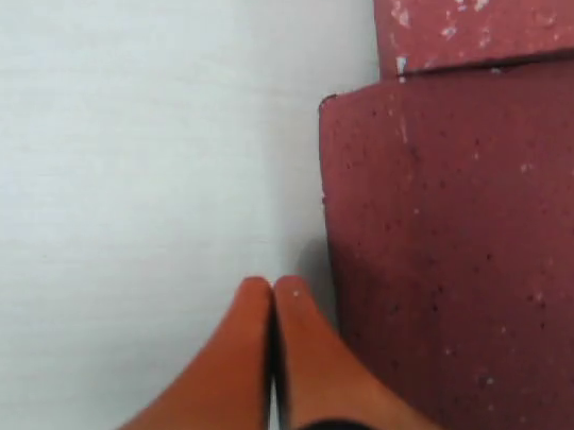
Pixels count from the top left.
From the camera, how far is the surface at column 470, row 149? Use a full sentence.
The image puts the surface at column 470, row 149 at a depth of 121 mm.
Compute the depth of the surface at column 165, row 61 in camera coordinates. Use a full sentence.
The distance between the lens and the surface at column 165, row 61 is 149 mm.
What depth does the camera see the surface at column 380, row 143 at? Use a full sentence.
The camera depth at the surface at column 380, row 143 is 134 mm.
Guess how far the surface at column 230, row 35 is from the lens. Use a full sentence.
Looking through the camera, the surface at column 230, row 35 is about 156 mm away.
What is the depth value of the surface at column 240, row 316? Use a full sentence.
From the viewpoint of this photo, the surface at column 240, row 316 is 96 mm away.
Could you check if the surface at column 240, row 118 is closer to the camera than 300 mm? (Y/N)
Y.
